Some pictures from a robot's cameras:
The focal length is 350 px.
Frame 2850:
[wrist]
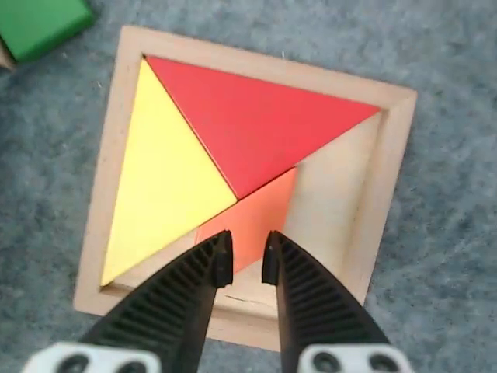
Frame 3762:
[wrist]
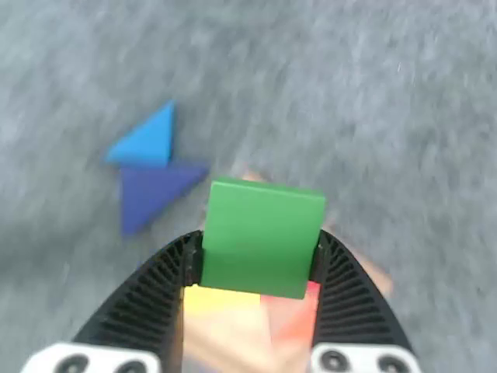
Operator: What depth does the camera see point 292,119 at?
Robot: 197 millimetres.
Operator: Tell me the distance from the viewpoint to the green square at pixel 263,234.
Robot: 117 millimetres.
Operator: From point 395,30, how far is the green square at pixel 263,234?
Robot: 141 millimetres.
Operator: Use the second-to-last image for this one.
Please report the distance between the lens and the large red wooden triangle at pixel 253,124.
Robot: 147 millimetres.
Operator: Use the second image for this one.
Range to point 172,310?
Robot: 88 millimetres.
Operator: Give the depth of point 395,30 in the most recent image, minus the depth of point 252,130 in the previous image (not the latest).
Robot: 41 millimetres.
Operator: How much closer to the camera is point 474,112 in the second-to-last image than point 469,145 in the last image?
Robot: 55 millimetres.
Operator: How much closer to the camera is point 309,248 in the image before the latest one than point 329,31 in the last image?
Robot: 29 millimetres.
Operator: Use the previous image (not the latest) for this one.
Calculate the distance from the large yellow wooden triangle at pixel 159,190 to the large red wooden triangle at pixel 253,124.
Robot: 49 millimetres.
